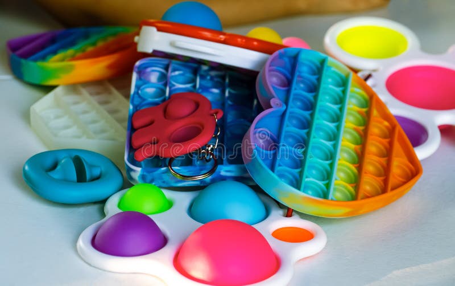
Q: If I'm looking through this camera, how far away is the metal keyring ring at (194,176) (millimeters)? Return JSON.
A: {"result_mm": 526}
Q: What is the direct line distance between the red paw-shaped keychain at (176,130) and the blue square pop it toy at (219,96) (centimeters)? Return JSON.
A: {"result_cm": 6}
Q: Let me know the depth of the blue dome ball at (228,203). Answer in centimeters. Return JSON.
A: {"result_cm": 50}
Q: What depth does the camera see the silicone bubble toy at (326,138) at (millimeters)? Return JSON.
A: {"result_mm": 546}
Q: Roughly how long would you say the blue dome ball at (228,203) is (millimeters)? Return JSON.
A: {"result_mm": 41}
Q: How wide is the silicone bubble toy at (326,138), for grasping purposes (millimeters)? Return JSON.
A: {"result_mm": 110}
